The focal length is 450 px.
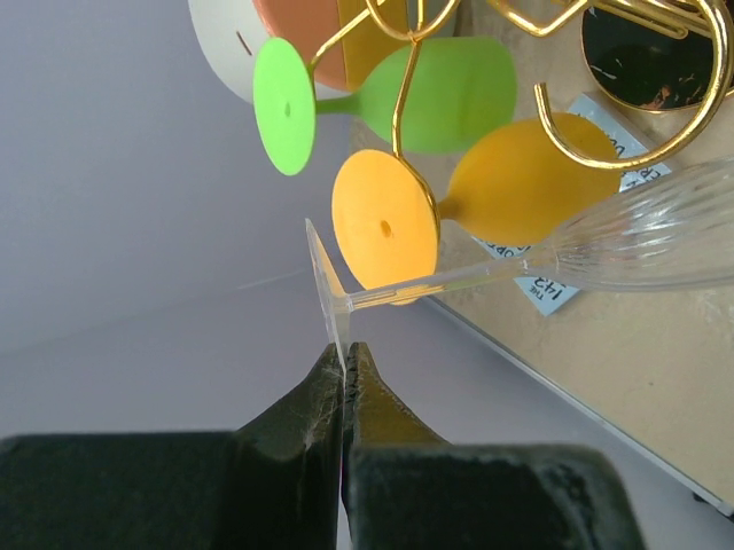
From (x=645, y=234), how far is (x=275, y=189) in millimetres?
635

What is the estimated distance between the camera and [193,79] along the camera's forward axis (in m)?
0.57

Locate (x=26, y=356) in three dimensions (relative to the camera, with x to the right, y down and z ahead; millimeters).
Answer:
(-459, 104, 585)

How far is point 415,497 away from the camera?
3.1 centimetres

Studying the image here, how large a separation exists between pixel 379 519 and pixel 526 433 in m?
0.56

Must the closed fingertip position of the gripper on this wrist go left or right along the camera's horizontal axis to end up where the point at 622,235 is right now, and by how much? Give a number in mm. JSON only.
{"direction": "right", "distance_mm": 92}

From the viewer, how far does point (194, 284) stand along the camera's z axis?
2.330 feet

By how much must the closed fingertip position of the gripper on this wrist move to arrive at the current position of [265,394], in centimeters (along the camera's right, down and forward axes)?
(-12.7, 12.2, 41.5)

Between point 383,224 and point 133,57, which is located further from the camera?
point 133,57

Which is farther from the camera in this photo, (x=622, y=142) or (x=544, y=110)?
(x=622, y=142)

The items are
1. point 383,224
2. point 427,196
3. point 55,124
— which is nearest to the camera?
point 427,196

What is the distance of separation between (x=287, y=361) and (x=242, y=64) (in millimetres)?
373

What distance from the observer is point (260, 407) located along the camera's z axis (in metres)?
0.55

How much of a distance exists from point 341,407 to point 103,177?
23.75 inches

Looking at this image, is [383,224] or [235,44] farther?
[235,44]

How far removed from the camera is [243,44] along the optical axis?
41.5cm

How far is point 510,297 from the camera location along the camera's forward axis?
557 mm

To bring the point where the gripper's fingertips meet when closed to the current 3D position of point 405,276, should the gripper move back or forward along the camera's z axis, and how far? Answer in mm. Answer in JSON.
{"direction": "forward", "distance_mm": 64}

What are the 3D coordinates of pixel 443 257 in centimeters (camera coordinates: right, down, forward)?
(10.0, -3.1, 63.3)

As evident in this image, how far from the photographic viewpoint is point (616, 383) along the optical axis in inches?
18.69

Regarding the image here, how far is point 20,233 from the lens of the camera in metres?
0.54

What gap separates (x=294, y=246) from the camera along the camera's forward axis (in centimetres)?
79.1

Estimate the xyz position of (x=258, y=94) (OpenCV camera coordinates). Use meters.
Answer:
(-0.071, -0.115, 0.278)

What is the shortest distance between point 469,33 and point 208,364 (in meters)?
0.52

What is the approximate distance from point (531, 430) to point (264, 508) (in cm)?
55.4

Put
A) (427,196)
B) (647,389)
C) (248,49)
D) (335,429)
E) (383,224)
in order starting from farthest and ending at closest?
(647,389) > (248,49) > (383,224) > (427,196) > (335,429)

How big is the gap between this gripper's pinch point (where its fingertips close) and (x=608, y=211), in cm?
10.2
